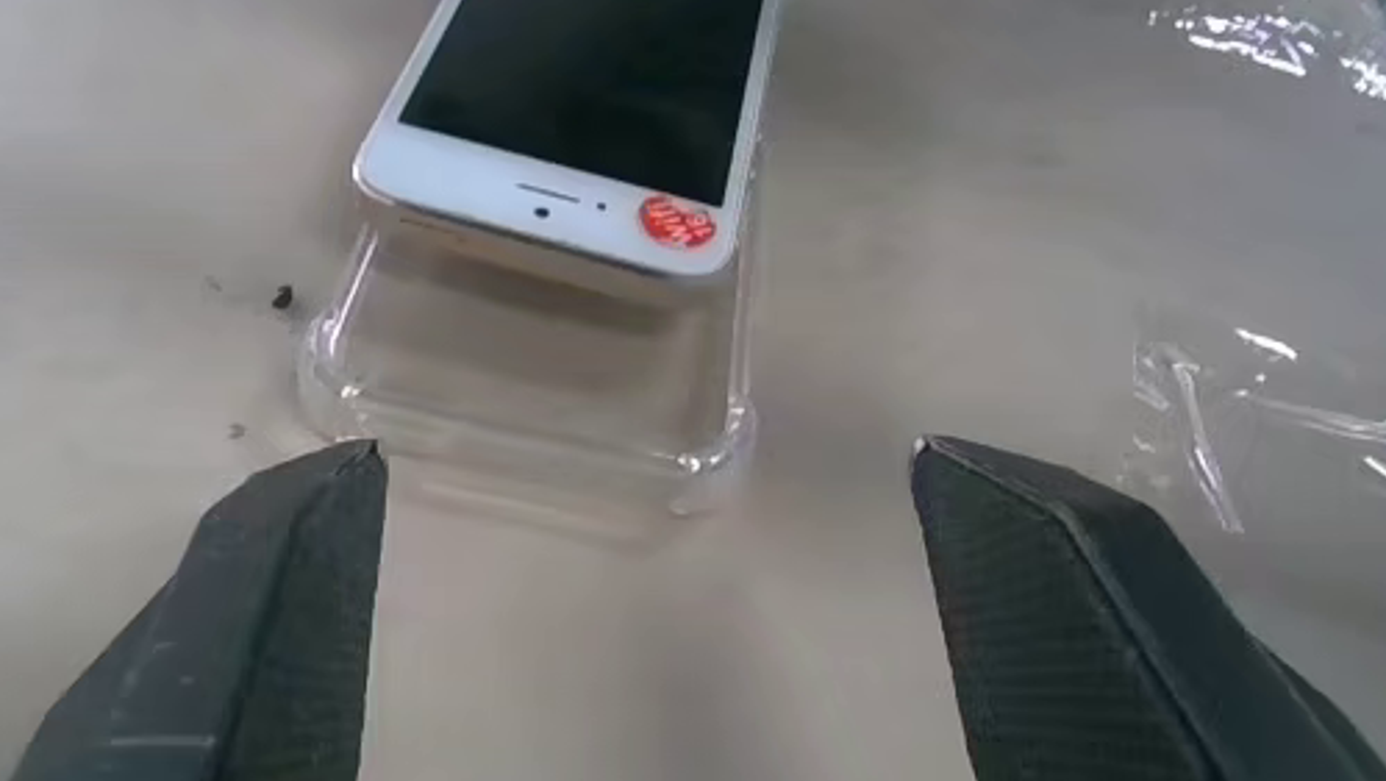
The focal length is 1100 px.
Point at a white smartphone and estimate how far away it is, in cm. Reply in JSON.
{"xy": [565, 126], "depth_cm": 16.7}
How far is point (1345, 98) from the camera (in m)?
0.238
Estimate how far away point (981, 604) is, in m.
0.088
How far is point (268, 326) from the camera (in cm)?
14.9
